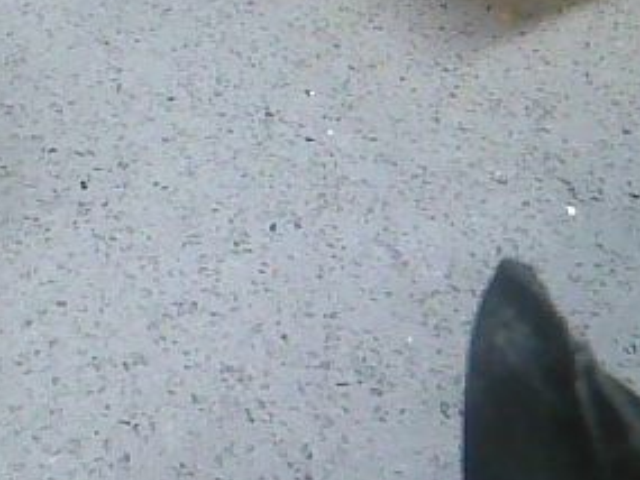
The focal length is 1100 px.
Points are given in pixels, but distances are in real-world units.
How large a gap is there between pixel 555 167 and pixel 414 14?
80mm

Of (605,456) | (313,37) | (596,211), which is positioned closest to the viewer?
(605,456)

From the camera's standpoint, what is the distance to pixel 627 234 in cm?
36.0

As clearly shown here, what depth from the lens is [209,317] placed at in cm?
32.4

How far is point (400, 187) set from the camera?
1.181 ft

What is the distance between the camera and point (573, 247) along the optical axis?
1.161ft

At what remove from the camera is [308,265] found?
13.31 inches

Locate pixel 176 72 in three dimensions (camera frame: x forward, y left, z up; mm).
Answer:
(378, 50, 58)

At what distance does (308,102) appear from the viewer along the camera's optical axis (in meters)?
0.38

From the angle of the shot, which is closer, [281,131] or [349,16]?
[281,131]

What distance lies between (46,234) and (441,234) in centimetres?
12.3

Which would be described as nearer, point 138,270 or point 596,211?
point 138,270

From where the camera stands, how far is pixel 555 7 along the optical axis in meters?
0.42

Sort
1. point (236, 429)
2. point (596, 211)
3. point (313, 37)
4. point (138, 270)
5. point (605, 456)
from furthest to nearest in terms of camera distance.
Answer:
point (313, 37), point (596, 211), point (138, 270), point (236, 429), point (605, 456)

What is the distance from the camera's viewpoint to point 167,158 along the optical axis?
1.169 ft

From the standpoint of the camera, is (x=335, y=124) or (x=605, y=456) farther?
(x=335, y=124)

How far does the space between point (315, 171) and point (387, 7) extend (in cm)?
8.4

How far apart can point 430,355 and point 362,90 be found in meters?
0.10

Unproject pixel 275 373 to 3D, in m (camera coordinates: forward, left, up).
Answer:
(0.316, 0.013, -0.038)

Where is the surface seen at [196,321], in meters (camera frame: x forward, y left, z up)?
(0.322, 0.036, -0.024)

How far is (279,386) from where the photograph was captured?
314 millimetres

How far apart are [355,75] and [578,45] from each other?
8.3 cm

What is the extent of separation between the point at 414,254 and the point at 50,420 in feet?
0.40
